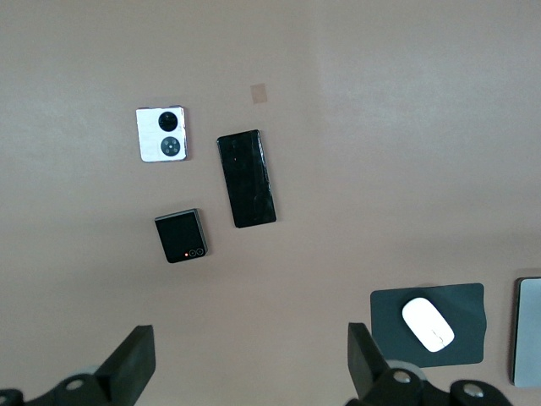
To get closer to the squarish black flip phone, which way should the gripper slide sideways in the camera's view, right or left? left
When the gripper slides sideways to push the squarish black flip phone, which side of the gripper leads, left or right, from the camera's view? left
